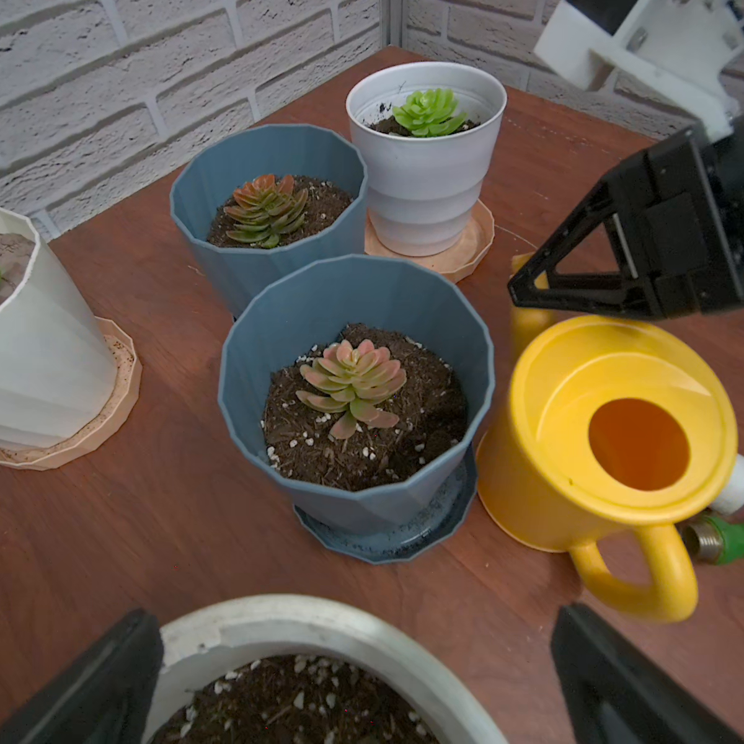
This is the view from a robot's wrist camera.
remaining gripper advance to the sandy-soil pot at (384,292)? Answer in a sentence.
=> The fingertips would come level with the sandy-soil pot at (384,292) after a forward move of 7.6 inches.
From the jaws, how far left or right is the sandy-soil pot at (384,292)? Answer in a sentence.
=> The off-center distance of the sandy-soil pot at (384,292) from the gripper centerline is 0.6 inches right.
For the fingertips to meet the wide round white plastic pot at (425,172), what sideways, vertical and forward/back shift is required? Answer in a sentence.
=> To touch the wide round white plastic pot at (425,172), the robot must shift its gripper 1.9 inches right, 3.1 inches up and 11.2 inches forward.
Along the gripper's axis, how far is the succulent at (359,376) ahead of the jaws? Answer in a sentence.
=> The axial distance from the jaws to the succulent at (359,376) is 5.9 inches.
